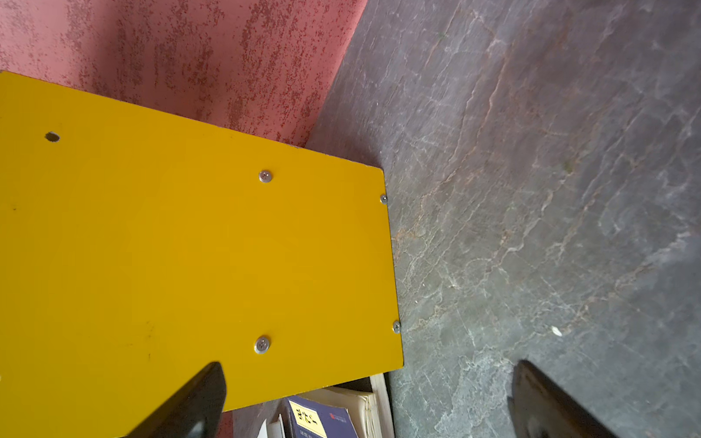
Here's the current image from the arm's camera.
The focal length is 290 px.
[request] From this vantage point, how far off is the spot at pixel (x=517, y=21)?
[reply] 21.9 centimeters
[request] Need to know if the spot at pixel (x=615, y=340) is further from the camera than the spot at pixel (x=466, y=203).
[reply] no
[request] What's the length of the vector from the spot at pixel (x=308, y=192) to the spot at pixel (x=422, y=237)?
[reply] 11.7 centimeters
[request] I wonder if the spot at pixel (x=422, y=237) is further away from the camera than the spot at pixel (x=19, y=31).
[reply] no
